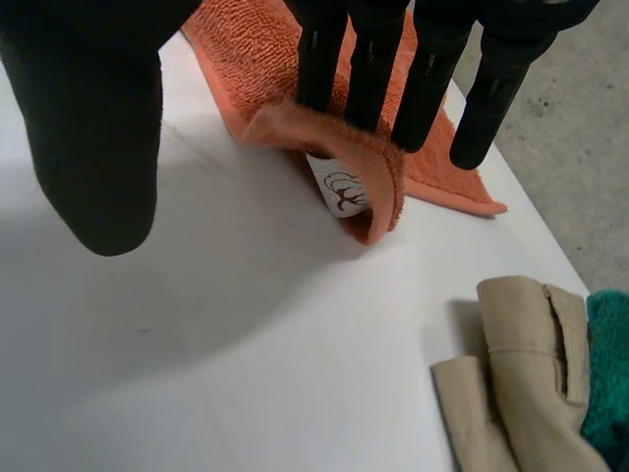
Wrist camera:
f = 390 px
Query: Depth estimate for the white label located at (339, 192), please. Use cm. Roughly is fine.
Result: 18 cm
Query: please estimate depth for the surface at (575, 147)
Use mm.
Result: 489 mm
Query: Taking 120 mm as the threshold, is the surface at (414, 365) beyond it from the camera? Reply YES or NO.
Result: YES
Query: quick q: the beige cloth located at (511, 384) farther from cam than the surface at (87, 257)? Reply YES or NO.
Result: YES
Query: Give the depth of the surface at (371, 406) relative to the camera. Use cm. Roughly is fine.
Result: 16 cm
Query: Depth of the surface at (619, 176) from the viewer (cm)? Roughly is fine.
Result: 47 cm
